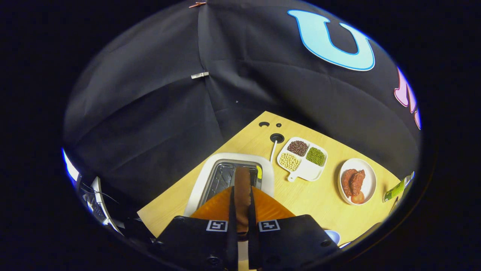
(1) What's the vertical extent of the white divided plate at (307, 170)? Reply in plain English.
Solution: It's 21 mm tall.
